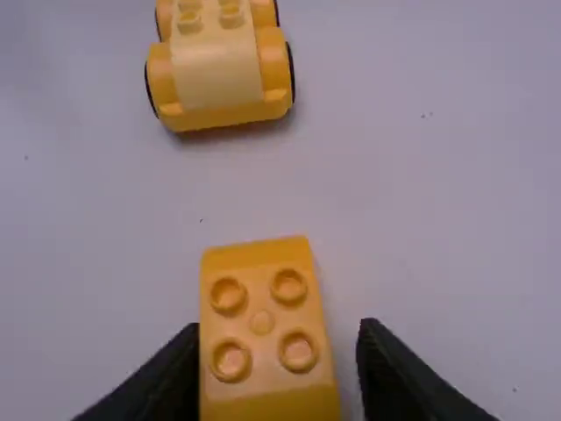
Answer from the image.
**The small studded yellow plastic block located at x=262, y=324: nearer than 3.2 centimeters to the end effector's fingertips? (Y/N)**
Y

